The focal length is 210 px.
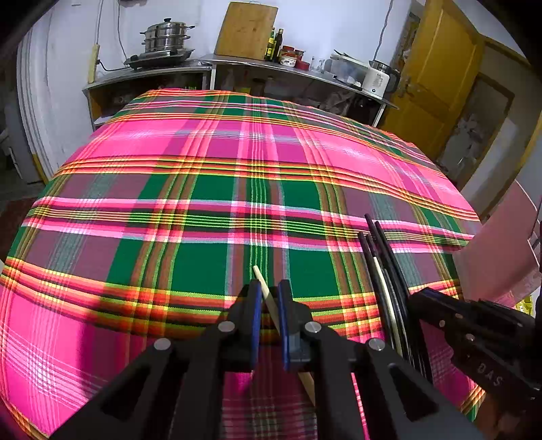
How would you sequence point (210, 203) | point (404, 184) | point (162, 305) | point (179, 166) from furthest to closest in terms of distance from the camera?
point (404, 184) > point (179, 166) > point (210, 203) > point (162, 305)

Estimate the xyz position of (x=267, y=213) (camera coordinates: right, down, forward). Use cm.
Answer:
(0.0, -1.6, 16.5)

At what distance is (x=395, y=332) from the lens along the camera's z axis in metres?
0.12

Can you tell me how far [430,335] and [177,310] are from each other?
0.617 feet

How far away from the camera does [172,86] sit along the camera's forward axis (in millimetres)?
812

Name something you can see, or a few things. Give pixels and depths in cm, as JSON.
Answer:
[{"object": "plaid tablecloth", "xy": [210, 190], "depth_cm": 17.0}]

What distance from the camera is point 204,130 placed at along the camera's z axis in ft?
0.78

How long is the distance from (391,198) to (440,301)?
14.9 cm

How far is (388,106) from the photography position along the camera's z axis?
3.389 feet

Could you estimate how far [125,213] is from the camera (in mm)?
139

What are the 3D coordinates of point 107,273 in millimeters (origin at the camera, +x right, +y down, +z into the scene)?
(-107, 27, 107)

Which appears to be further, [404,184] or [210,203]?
[404,184]

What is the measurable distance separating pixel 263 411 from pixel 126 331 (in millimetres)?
89

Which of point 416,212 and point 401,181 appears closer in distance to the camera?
point 416,212

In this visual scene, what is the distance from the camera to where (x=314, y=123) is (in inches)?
12.91

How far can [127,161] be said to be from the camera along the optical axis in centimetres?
17.7

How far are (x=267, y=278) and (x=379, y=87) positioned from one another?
1.30 meters

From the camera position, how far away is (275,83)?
1.11 meters
